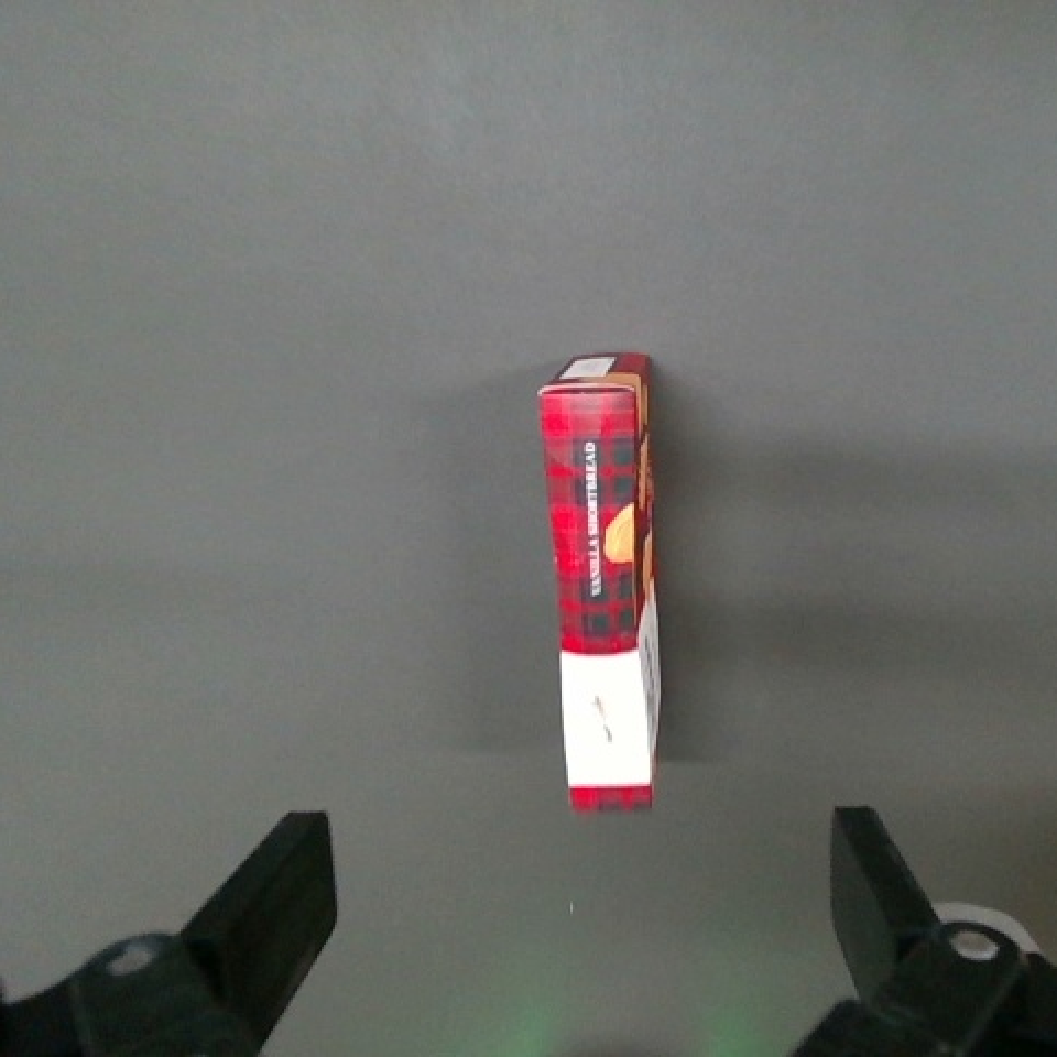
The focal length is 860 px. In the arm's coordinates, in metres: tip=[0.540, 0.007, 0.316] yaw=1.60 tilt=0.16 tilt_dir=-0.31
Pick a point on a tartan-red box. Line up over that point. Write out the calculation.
Tartan-red box: at (595, 401)
Going straight down, the gripper lands at: (631, 513)
Error right in the image: about -0.014 m
Error up in the image: about 0.048 m
Image right, in the arm's axes = (cos(yaw), sin(yaw)) = (cos(1.60), sin(1.60)) = (-0.029, 1.000)
Image up, in the arm's axes = (-sin(yaw), cos(yaw)) = (-1.000, -0.029)
Move = error right * image right + error up * image up = -0.014 * (-0.029, 1.000) + 0.048 * (-1.000, -0.029) = (-0.048, -0.015) m
New position = tip + move = (0.540, 0.007) + (-0.048, -0.015) = (0.492, -0.008) m
Length of the move = sqrt((-0.048)^2 + (-0.015)^2) = 0.050 m
Lined up before the move (within 0.02 m)? 0.050 >= 0.02, so no
